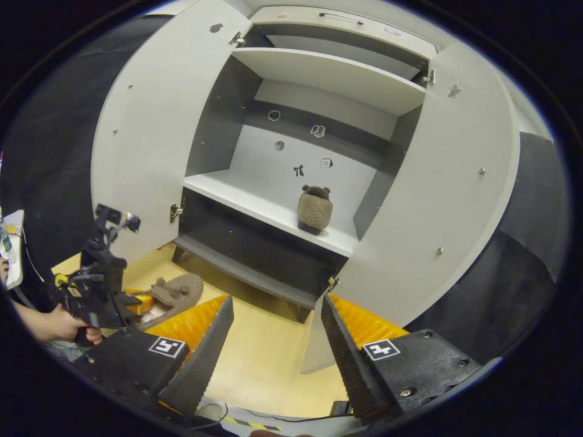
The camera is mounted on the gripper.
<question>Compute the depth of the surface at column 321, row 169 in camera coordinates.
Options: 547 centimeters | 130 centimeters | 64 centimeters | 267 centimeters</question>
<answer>64 centimeters</answer>
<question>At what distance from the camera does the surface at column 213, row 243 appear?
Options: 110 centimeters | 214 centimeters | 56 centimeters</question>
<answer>56 centimeters</answer>
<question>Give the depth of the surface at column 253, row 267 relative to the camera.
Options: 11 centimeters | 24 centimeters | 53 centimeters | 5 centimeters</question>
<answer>53 centimeters</answer>
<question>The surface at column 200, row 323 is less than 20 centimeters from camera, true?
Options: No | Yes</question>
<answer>Yes</answer>
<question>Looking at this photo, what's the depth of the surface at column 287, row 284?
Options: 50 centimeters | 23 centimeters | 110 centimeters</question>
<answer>50 centimeters</answer>
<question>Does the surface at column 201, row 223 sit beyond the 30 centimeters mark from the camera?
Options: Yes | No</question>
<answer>Yes</answer>
